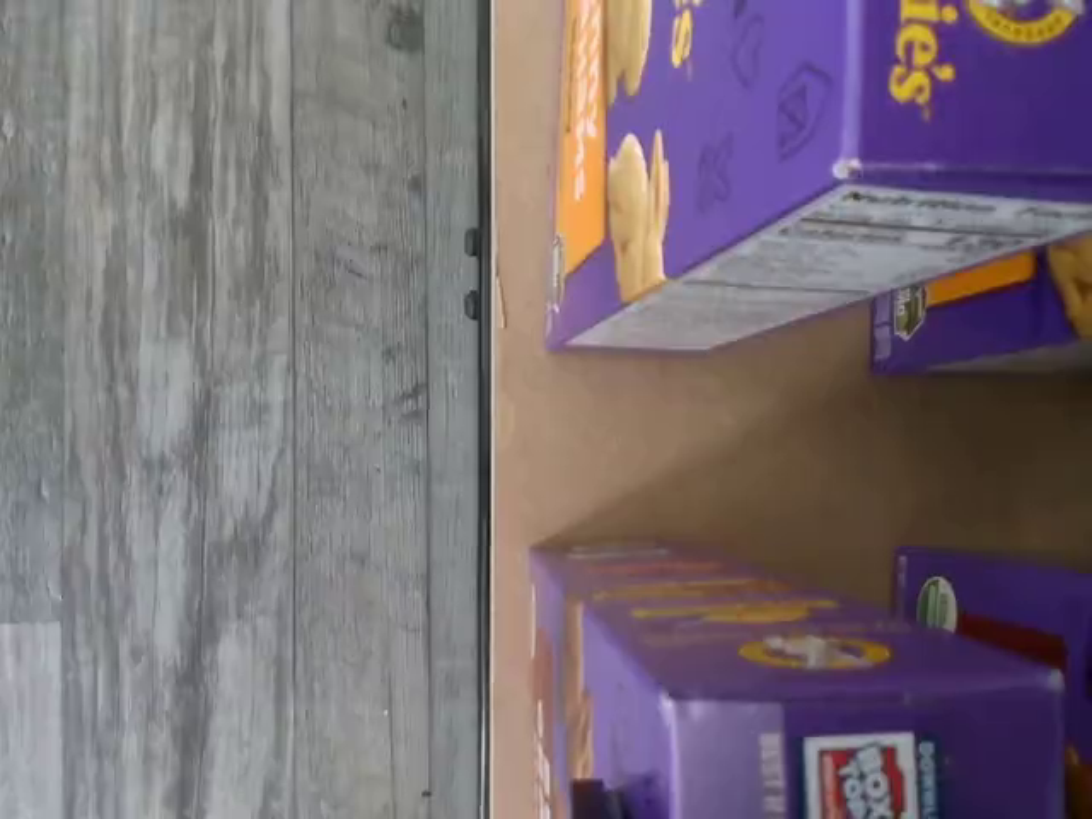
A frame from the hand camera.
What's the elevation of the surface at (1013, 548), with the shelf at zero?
0.0 cm

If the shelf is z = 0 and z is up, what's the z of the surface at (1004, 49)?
20.1 cm

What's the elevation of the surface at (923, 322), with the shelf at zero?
3.3 cm

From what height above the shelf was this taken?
31.1 cm

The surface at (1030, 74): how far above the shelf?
20.2 cm

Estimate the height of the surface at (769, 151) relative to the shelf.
18.0 cm

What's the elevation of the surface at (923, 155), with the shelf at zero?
20.1 cm

